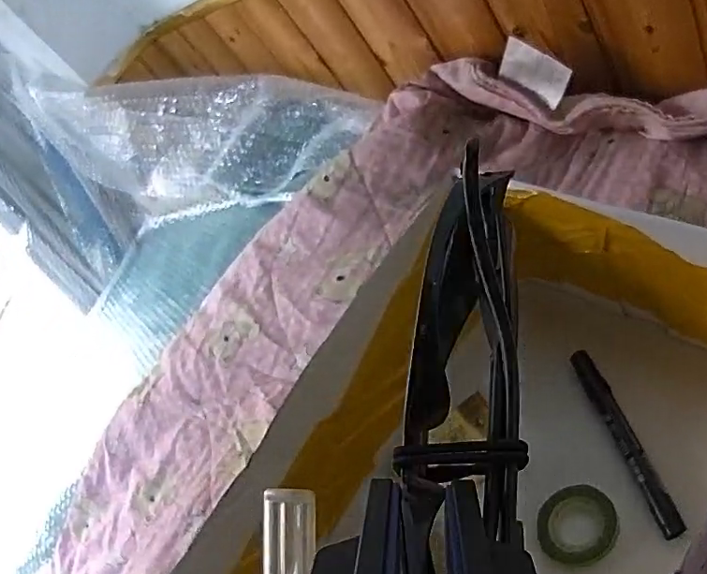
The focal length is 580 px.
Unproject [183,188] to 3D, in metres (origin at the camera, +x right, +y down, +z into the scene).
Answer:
(-0.254, -0.148, 0.825)

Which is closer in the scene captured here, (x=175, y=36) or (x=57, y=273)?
(x=175, y=36)

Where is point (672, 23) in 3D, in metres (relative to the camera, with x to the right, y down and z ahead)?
(0.230, -0.204, 0.351)

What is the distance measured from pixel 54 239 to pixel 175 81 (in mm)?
408

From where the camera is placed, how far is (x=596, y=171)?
1.424ft

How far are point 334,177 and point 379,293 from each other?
0.257 metres

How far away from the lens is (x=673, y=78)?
39.2 cm

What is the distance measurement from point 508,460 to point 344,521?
11.06 inches

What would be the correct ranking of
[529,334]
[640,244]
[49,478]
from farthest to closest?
1. [49,478]
2. [529,334]
3. [640,244]

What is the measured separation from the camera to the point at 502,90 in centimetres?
47.7

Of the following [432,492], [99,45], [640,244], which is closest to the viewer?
[432,492]

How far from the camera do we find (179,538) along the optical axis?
0.480 m

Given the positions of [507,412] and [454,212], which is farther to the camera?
[454,212]

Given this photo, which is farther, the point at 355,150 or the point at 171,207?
the point at 171,207

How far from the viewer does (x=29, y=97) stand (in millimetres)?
860

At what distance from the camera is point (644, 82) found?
1.376ft

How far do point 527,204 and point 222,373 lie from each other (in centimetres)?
34.9

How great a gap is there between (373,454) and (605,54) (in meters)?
0.370

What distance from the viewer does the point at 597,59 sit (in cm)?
43.3

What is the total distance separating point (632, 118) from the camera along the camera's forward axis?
1.360ft

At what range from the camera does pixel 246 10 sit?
0.679m

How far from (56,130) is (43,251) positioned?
8.87 inches

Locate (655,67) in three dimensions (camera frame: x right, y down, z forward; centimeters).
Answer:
(23.7, -18.5, 39.9)
